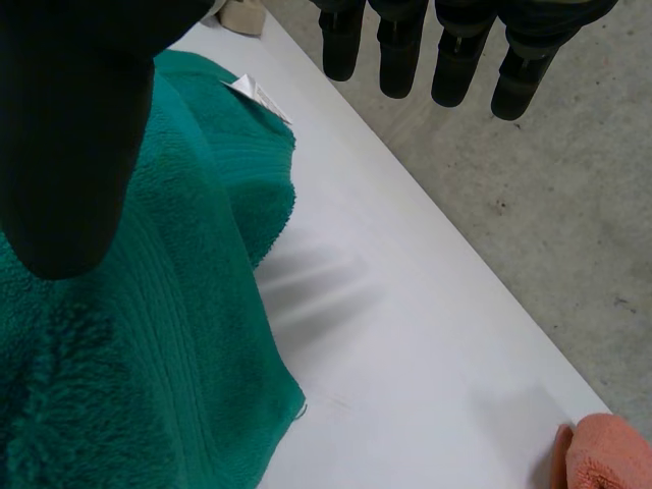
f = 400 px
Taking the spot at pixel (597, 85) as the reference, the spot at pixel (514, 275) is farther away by 8.4 centimetres.
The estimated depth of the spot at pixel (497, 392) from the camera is 36.2 centimetres.
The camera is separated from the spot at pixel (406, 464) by 23.2 centimetres.
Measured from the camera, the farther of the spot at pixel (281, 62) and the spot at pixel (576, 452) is the spot at pixel (281, 62).
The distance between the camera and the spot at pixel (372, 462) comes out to 21.7 centimetres.
